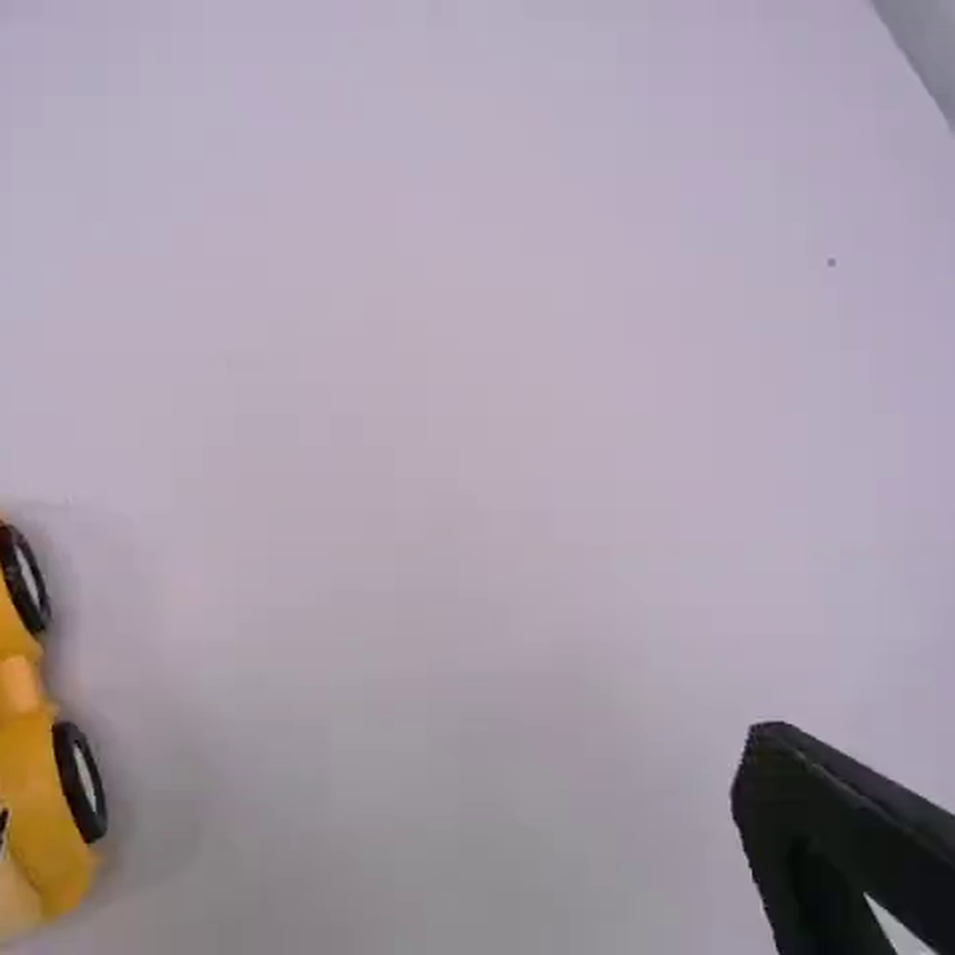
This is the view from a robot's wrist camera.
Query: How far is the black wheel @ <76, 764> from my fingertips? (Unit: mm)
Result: 96 millimeters.
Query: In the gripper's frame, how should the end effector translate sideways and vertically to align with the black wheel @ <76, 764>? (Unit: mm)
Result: 62 millimeters left, 52 millimeters down.
